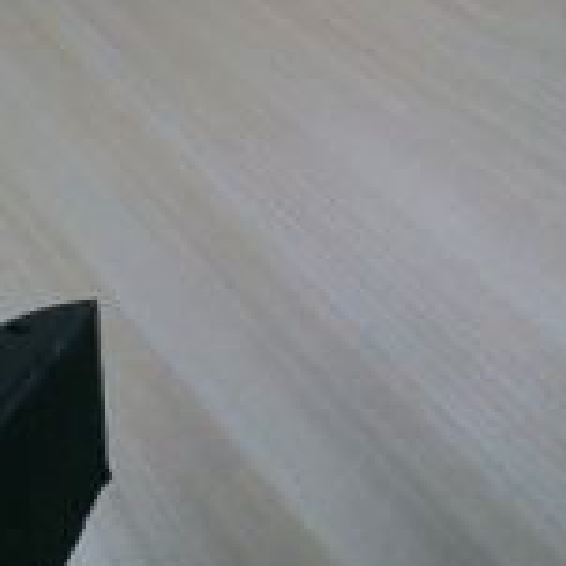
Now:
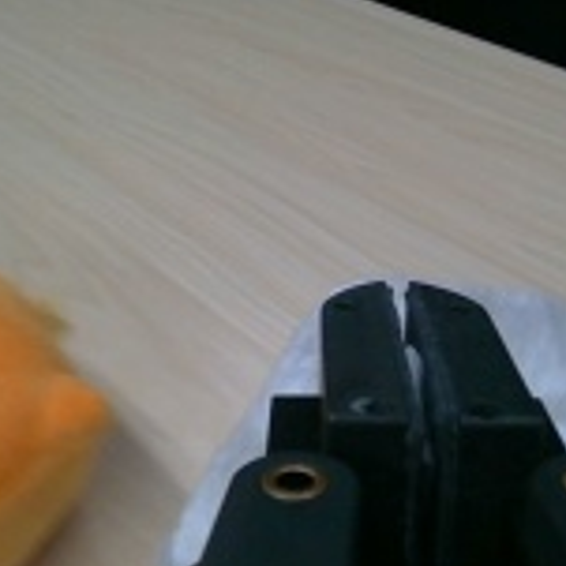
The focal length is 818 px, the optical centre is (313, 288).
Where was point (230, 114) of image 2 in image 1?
out of view
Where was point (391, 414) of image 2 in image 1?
on the gripper
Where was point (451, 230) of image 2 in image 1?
out of view
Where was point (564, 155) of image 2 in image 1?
out of view
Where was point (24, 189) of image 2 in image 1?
out of view
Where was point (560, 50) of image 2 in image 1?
out of view
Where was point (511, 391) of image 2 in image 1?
on the gripper
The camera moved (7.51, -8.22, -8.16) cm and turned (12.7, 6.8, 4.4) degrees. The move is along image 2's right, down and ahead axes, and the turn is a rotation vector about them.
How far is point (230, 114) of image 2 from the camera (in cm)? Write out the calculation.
Same point in image 1: out of view, so can't triangulate
Estimated depth: about 49.3 cm
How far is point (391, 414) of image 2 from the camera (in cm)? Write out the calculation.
Same point in image 1: it moves with the camera, so can't triangulate
Estimated depth: about 7.8 cm
